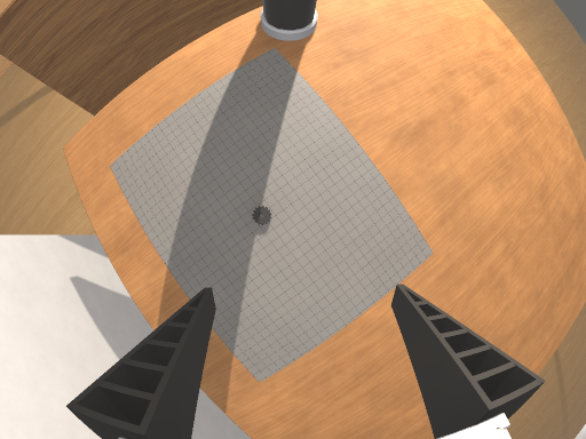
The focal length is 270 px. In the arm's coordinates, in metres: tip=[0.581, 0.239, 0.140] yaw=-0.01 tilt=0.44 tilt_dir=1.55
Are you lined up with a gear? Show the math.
Gear: pixel (264, 217)
Spot straight below the gripper: (291, 257)
Offset right in the image ≈ -0.031 m
Offset up in the image ≈ 0.049 m
Image right, in the arm's axes = (cos(yaw), sin(yaw)) = (cos(-0.01), sin(-0.01)) = (1.000, -0.010)
Image up, in the arm's axes = (-sin(yaw), cos(yaw)) = (0.010, 1.000)
Move = offset right · image right + offset up · image up = -0.031 · (1.000, -0.010) + 0.049 · (0.010, 1.000) = (-0.031, 0.049) m
Target = tip + move = (0.581, 0.239) + (-0.031, 0.049) = (0.550, 0.288) m
Distance to move = √((-0.031)² + 0.049²) = 0.058 m
Lined up (within 0.02 m)? 0.058 ≥ 0.02, so no
